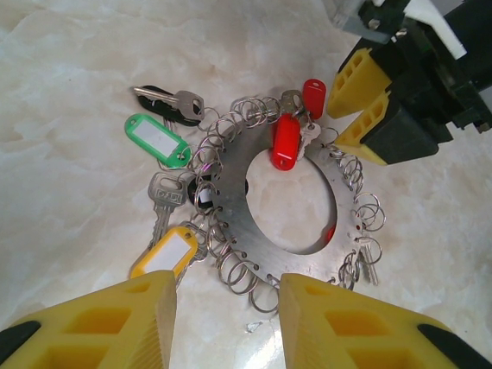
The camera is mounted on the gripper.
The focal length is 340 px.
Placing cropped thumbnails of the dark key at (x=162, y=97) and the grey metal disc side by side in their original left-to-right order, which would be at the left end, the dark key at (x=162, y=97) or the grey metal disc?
the dark key
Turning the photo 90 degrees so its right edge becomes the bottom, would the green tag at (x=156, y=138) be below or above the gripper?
above
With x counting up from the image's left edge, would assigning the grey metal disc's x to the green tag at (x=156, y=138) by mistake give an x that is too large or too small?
too large
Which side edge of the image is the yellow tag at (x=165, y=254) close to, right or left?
left
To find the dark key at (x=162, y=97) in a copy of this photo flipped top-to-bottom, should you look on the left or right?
left
